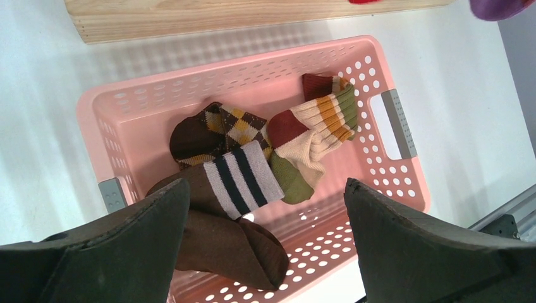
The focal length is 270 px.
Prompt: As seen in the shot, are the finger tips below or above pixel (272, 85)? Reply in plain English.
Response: In the shot, the finger tips are below pixel (272, 85).

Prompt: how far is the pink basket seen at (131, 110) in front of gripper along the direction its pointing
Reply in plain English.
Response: Something like 10.9 centimeters.

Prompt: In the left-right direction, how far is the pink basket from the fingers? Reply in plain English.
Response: Close to 12.6 centimeters left.

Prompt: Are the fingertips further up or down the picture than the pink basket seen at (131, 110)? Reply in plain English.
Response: The fingertips are further down in the picture.

